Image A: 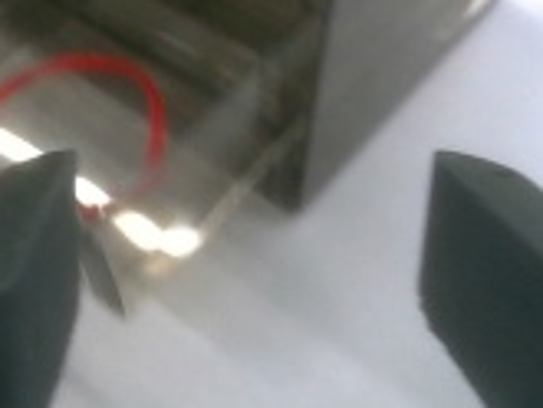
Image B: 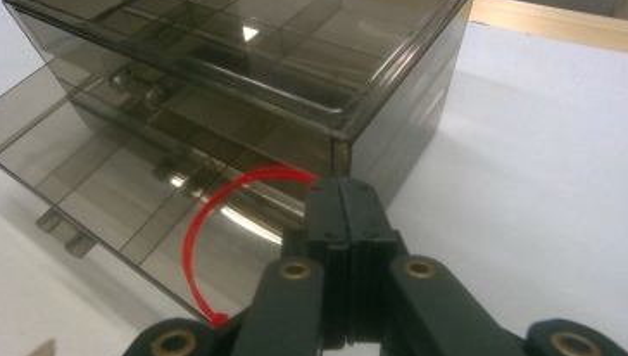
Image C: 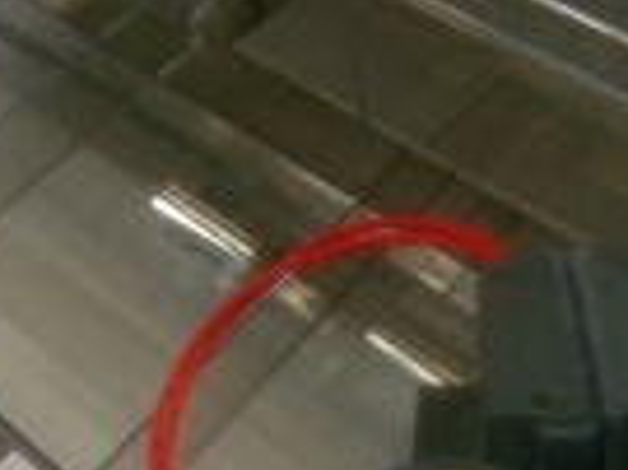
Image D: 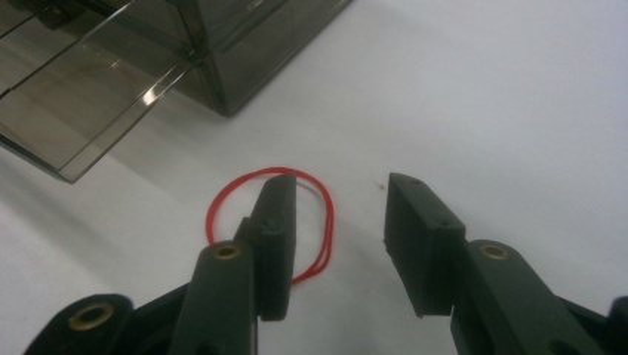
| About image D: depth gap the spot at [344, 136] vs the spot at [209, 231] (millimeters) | 25 |
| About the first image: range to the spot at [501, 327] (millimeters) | 85 |
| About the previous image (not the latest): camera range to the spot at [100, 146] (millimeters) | 263 |
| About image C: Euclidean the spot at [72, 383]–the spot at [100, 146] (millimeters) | 65 |
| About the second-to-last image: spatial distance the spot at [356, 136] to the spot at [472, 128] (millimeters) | 32 |
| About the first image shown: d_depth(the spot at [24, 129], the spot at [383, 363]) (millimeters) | 32 |
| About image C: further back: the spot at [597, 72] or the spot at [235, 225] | spot at [235, 225] |
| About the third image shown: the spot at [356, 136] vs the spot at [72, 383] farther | spot at [72, 383] |
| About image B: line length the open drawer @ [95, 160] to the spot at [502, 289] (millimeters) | 275 |
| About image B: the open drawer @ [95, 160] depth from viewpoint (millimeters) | 265 |
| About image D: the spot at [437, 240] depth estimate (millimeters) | 69 |
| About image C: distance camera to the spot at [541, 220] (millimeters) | 144 |
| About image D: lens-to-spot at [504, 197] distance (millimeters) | 137 |
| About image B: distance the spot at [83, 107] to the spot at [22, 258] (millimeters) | 105 |
